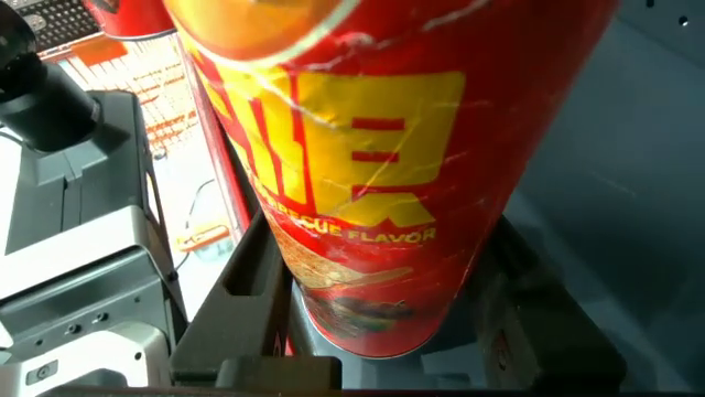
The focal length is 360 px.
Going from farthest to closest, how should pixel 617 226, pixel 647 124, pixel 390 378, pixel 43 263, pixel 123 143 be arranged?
pixel 123 143, pixel 43 263, pixel 647 124, pixel 617 226, pixel 390 378

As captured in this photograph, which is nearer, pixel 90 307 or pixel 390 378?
pixel 390 378

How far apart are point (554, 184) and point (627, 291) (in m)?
0.067

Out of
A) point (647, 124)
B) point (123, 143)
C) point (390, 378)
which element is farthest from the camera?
point (123, 143)

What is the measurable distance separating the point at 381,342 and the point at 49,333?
13.74 inches

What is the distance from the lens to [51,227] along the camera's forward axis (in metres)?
0.346

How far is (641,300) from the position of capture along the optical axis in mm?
174

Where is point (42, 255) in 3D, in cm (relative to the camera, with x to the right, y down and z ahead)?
(-28.3, 5.2, 32.7)

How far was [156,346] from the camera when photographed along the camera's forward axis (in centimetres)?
28.9

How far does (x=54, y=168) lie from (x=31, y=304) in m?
0.149

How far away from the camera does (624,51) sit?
267 mm

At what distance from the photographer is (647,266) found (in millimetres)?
183

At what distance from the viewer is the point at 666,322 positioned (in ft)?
0.550

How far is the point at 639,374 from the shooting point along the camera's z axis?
0.157 metres

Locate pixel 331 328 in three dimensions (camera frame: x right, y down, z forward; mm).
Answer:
(-6, 41, 114)

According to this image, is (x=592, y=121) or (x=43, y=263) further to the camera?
(x=43, y=263)

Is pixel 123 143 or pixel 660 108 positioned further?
pixel 123 143

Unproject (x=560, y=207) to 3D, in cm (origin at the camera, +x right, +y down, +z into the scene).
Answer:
(12.0, 0.6, 20.5)

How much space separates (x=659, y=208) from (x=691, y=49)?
0.409ft

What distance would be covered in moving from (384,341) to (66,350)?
1.030 ft

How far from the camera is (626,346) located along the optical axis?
0.534ft

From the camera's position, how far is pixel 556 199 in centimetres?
20.8
